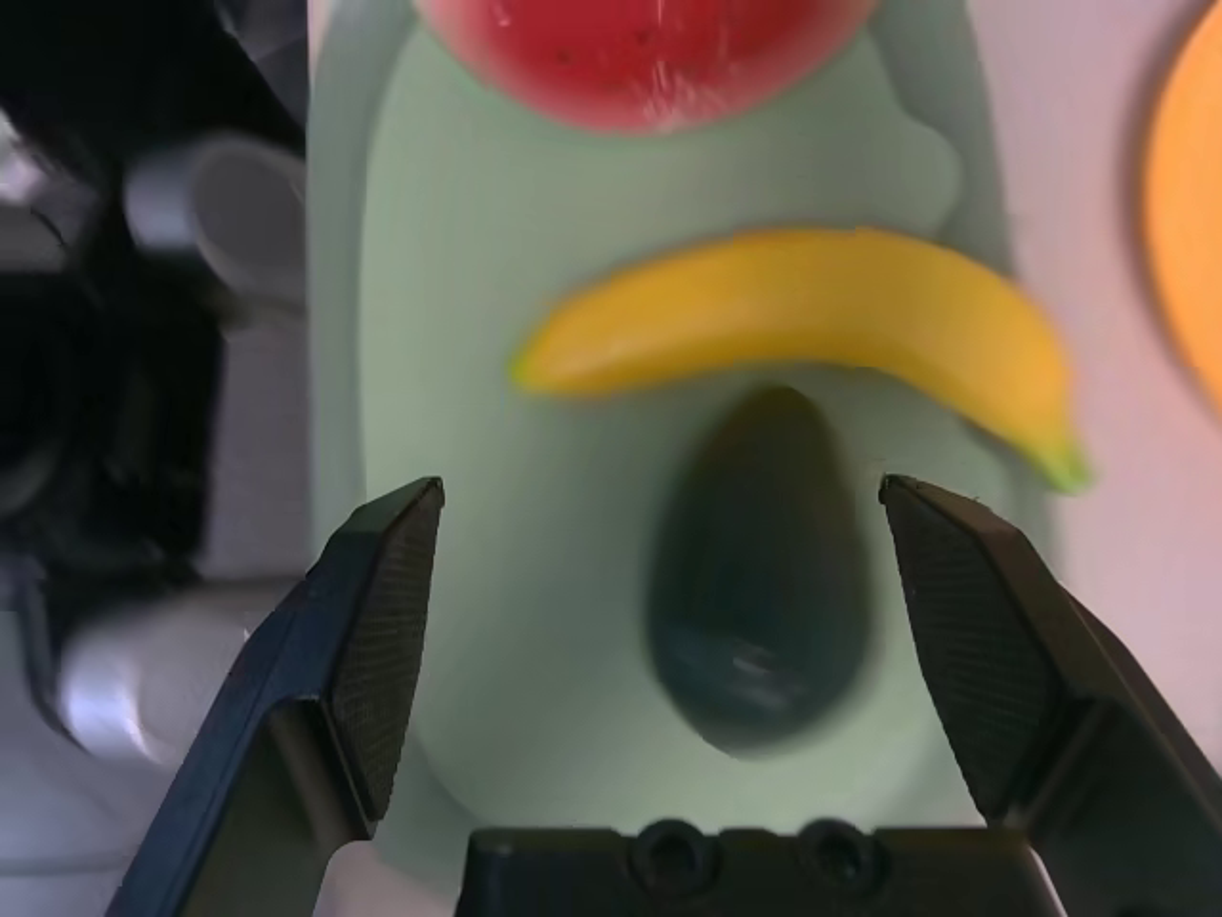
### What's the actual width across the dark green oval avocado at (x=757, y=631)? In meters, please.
~0.060 meters

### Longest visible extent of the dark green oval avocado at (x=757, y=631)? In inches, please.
~3.8 inches

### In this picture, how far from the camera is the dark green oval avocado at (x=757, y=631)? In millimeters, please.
~214 millimeters

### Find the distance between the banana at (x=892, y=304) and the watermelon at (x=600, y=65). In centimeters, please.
~11.1 centimeters

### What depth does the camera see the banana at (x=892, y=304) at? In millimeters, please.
~194 millimeters

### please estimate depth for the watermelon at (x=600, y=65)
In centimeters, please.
~22.2 centimeters

